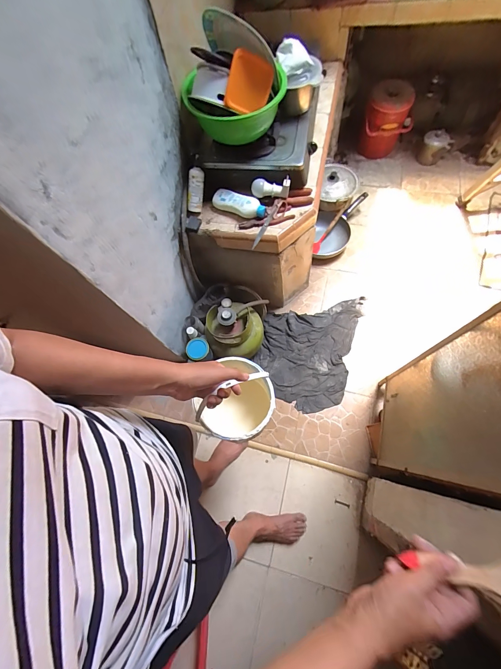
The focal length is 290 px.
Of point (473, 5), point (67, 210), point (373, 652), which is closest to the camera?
point (373, 652)

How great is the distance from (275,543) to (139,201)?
4.227ft

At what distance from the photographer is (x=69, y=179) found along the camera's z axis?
621 millimetres

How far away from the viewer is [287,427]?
1279 millimetres

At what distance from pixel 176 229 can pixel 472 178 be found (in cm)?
193.4

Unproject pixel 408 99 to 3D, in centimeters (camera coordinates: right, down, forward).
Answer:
(87.0, -128.9, 161.8)

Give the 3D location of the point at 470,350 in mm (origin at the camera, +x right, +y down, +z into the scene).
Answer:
(475, 35, 635)

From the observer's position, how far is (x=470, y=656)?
0.804m

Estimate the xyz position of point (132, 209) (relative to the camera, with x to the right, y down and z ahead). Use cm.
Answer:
(-32.3, -34.3, 80.6)

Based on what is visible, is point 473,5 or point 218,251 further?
point 473,5

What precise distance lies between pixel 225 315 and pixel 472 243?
1397 millimetres

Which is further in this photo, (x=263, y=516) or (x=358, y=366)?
(x=358, y=366)

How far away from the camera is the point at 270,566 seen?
3.598 feet

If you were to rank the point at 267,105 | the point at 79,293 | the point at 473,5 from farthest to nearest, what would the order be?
the point at 473,5, the point at 267,105, the point at 79,293

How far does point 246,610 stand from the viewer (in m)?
1.030

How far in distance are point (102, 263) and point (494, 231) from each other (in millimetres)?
1921

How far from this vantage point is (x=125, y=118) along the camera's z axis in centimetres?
72.1

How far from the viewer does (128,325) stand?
866 mm

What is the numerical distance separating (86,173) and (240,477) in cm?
116.1

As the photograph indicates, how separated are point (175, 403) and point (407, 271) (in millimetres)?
1362

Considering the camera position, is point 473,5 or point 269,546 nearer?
point 269,546

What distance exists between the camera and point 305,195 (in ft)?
3.501

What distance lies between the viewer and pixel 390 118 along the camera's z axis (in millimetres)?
1647
